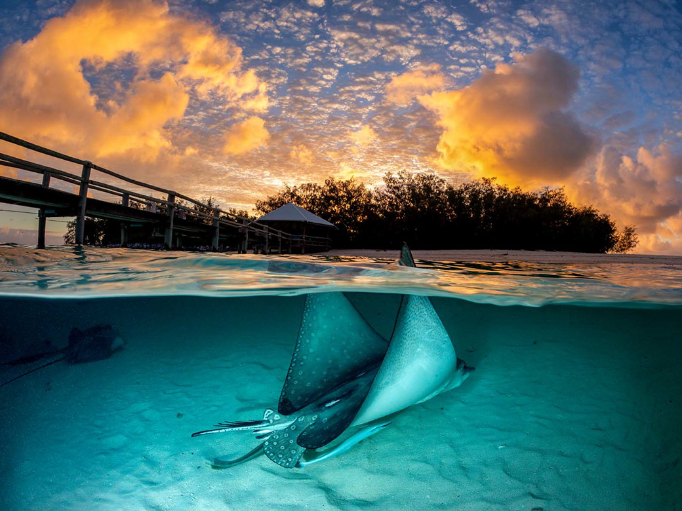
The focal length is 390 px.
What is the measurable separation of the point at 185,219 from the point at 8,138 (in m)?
7.57

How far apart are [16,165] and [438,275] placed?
8.87m

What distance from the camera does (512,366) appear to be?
24.0 feet

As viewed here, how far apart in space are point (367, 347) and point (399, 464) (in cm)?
126

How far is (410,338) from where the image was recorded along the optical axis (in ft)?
11.4

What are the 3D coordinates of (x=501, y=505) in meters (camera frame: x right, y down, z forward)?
(1.52, 2.35, 3.61)

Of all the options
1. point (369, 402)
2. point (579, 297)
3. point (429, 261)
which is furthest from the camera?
point (429, 261)

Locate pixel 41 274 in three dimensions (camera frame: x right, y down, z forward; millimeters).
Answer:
(-5206, 326, 6960)

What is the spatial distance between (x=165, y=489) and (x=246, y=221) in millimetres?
17121

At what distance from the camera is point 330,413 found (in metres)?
3.51

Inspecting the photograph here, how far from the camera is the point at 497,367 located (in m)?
7.07

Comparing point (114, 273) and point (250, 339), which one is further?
point (250, 339)

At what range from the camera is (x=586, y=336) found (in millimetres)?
13575

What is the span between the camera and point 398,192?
123 feet

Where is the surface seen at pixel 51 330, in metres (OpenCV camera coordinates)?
(-14.85, 3.86, 20.52)

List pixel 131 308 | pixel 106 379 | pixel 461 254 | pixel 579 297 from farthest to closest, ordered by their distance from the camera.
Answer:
pixel 461 254 → pixel 131 308 → pixel 106 379 → pixel 579 297

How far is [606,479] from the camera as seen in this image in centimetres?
396

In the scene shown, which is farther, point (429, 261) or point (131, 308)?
point (429, 261)

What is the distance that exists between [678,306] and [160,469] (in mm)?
9063

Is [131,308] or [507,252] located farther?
[507,252]

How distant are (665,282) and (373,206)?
31.6 m

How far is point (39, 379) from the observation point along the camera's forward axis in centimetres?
1031

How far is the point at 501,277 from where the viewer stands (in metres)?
7.72
